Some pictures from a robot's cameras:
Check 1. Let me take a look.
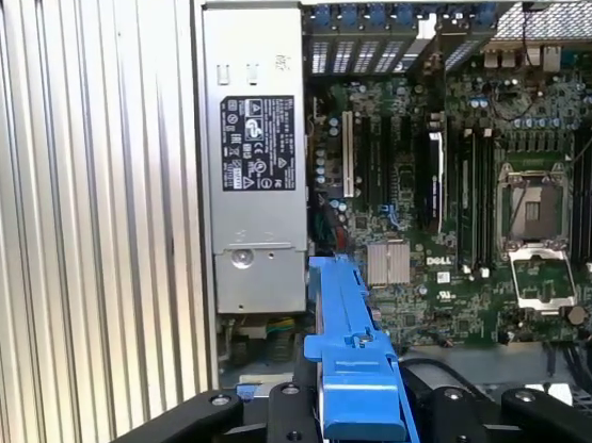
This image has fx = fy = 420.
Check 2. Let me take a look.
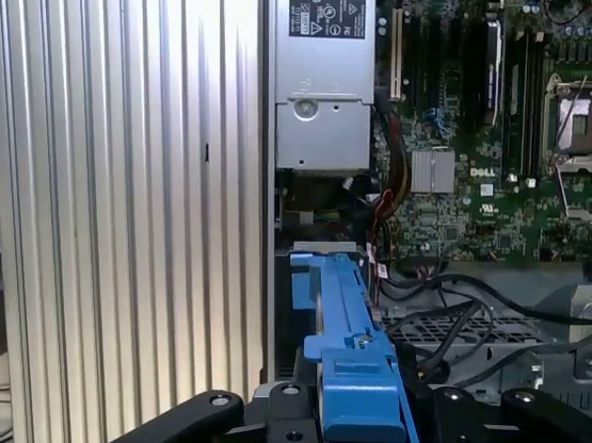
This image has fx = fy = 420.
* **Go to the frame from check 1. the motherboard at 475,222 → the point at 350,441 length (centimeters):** 38
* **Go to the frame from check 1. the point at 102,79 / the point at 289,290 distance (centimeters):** 34
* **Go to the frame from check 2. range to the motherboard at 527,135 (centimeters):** 43
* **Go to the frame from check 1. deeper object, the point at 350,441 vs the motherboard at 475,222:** motherboard at 475,222
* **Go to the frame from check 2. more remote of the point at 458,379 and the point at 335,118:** point at 458,379
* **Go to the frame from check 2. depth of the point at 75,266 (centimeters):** 48
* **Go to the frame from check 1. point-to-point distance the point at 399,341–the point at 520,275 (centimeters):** 15
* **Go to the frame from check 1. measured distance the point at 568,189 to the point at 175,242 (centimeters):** 43
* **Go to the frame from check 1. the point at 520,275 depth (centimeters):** 45
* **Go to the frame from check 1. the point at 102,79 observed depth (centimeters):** 47
